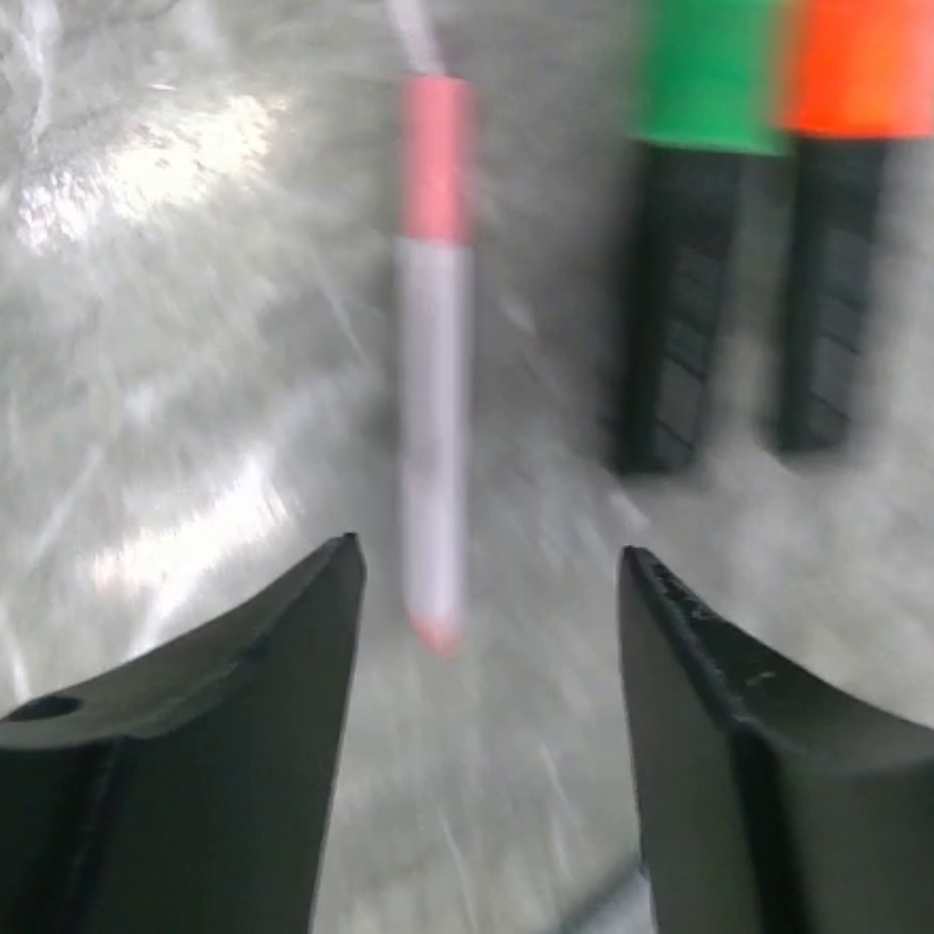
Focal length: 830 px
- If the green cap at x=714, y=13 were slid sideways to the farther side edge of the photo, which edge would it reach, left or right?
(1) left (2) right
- (1)
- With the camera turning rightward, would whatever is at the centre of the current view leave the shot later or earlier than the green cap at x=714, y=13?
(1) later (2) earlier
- (2)
